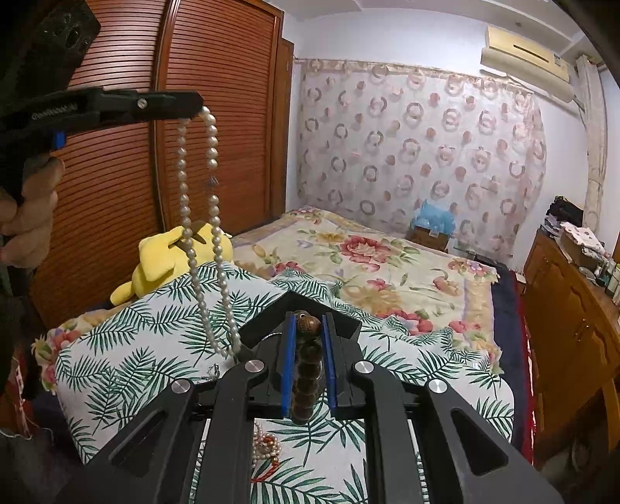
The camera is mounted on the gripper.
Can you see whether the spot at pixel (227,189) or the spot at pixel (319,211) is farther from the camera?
The spot at pixel (319,211)
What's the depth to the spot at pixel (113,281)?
About 74.2 centimetres
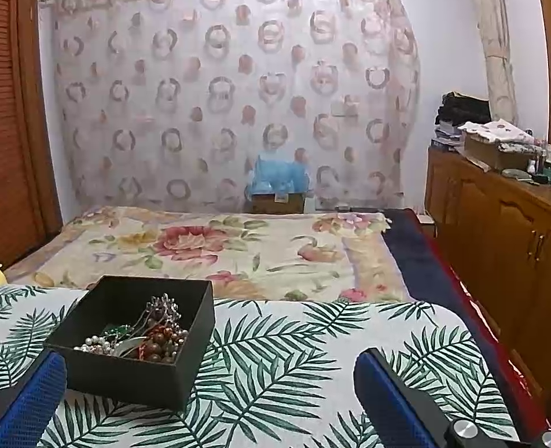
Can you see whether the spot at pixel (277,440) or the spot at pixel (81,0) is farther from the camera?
The spot at pixel (81,0)
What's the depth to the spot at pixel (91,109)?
About 199.4 centimetres
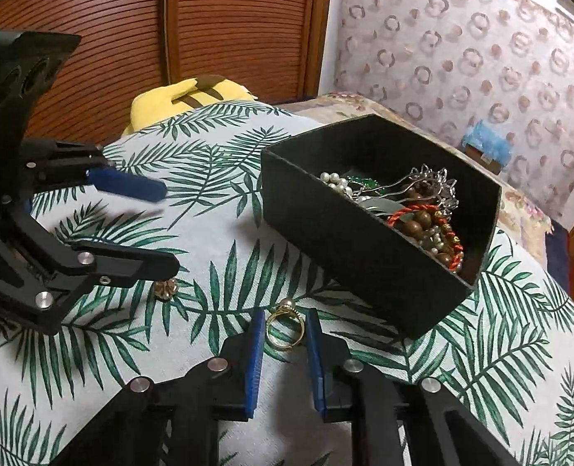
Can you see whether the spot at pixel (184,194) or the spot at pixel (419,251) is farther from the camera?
The spot at pixel (184,194)
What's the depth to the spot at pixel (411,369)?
About 10.9 centimetres
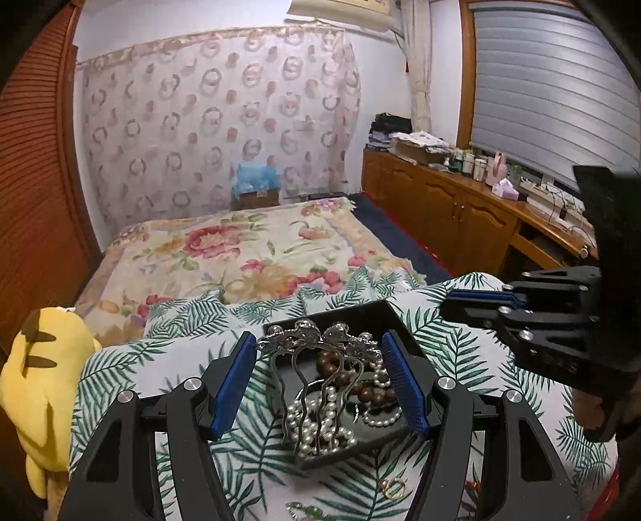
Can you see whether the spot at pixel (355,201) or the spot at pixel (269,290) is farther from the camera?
The spot at pixel (355,201)
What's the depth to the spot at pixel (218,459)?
About 15.5 centimetres
